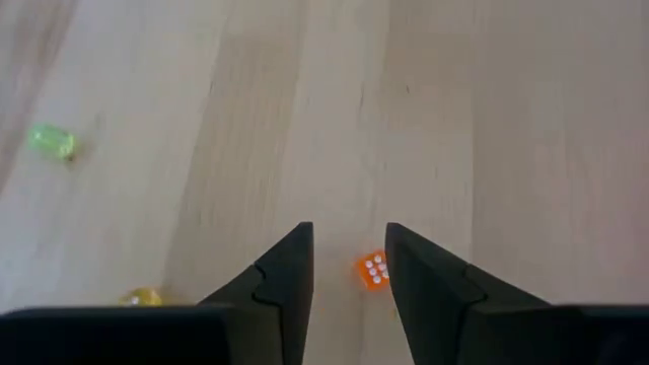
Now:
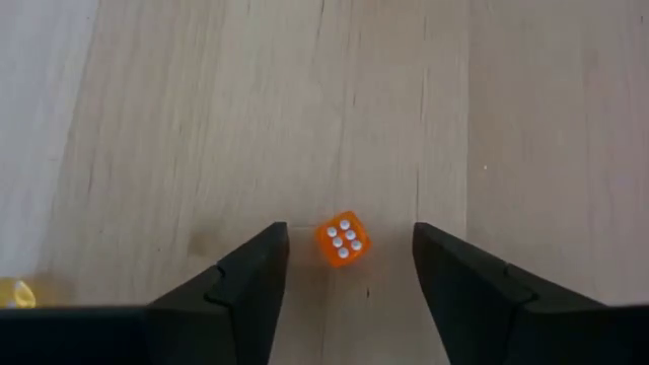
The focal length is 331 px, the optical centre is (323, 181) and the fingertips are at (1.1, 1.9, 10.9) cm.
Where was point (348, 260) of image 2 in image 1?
[380, 285]
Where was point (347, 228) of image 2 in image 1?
[380, 261]
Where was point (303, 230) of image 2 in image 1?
[347, 262]
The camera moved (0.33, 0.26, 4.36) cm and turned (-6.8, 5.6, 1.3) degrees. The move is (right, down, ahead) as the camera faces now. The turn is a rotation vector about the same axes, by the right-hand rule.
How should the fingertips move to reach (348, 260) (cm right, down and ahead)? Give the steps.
In image 1: (380, 285)
Lens distortion: small
With the camera's turn undone = (380, 285) rotated by (6.8, -5.6, -1.3) degrees = (348, 241)
Shift in y = 241 - 260 = -19 px
Pixels from centre = 241 - 181 = 60 px
Depth = (focal length * move down - pixels from centre * move ahead) / shift = (331 * 0.26 - 60 * 4.36) / (-19) = (86.06 - 261.6) / (-19) = -175.54 / (-19) = 9.2 cm
Right of the camera = (x - centre x) * depth / focal length = (348 - 323) * 9.2 / 331 = 0.7 cm
Down from the camera = (y - centre y) * depth / focal length = (260 - 181) * 9.2 / 331 = 2.2 cm
Offset = (right, down, depth) - fingertips = (0.7, 2.2, 9.2) - (1.1, 1.9, 10.9) = (-0.4, 0.3, -1.7) cm
Would the fingertips close on that exact spot? yes
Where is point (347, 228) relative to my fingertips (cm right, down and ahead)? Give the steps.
In image 1: (380, 261)
Lens distortion: small
With the camera's turn undone = (380, 261) rotated by (6.8, -5.6, -1.3) degrees = (348, 219)
Shift in y = 219 - 228 = -9 px, too small to triangulate
Depth ~ 9.9 cm
Right of the camera = (x - centre x) * depth / focal length = (347 - 323) * 9.9 / 331 = 0.7 cm
Down from the camera = (y - centre y) * depth / focal length = (228 - 181) * 9.9 / 331 = 1.4 cm
Offset = (right, down, depth) - fingertips = (0.7, 1.4, 9.9) - (1.1, 1.9, 10.9) = (-0.4, -0.5, -1.0) cm
Would the fingertips close on that exact spot? yes
